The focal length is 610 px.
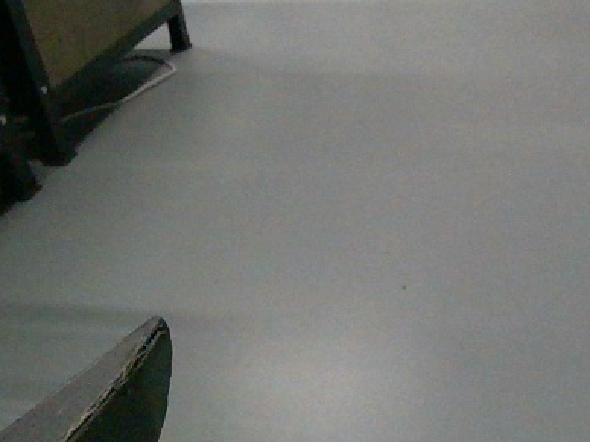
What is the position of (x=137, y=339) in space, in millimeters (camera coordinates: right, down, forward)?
(-23, 18, 94)

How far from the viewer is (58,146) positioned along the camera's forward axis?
4.180 ft

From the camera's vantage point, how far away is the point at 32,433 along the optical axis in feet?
0.250

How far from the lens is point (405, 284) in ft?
2.930

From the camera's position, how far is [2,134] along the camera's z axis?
3.684ft

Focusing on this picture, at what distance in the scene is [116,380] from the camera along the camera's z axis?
0.085 m

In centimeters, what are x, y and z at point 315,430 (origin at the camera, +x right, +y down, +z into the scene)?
(2.5, 24.3, 70.7)

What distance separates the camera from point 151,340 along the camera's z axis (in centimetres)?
9.4

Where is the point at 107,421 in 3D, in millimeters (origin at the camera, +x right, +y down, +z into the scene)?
(-24, 26, 82)

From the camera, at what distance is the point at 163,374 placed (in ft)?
0.327

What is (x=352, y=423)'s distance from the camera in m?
0.708

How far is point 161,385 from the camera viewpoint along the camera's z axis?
0.099 meters
